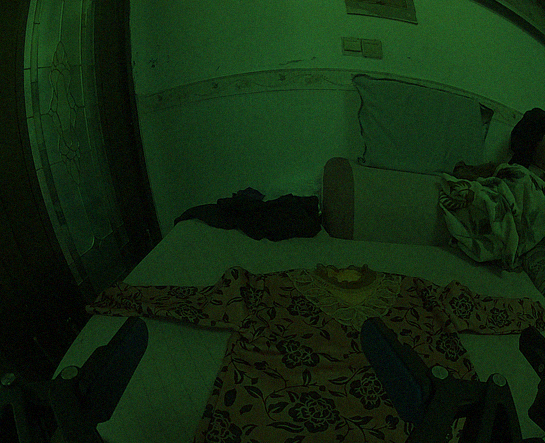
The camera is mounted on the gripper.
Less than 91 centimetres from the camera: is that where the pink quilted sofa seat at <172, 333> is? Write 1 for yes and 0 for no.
1
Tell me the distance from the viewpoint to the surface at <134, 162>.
108.3 centimetres.
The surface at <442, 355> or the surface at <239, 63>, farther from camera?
The surface at <239, 63>.
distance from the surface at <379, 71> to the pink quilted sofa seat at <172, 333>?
119.6 centimetres.
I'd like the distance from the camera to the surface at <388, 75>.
87.4 centimetres.
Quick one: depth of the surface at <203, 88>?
104.8 centimetres.
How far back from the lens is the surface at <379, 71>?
87.8 centimetres.
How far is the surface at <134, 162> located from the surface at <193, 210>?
45.0 centimetres.
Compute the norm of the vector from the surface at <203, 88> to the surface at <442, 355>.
130.4 centimetres.
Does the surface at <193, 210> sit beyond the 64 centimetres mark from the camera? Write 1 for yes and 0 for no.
1
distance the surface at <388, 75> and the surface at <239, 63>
65.9 centimetres.
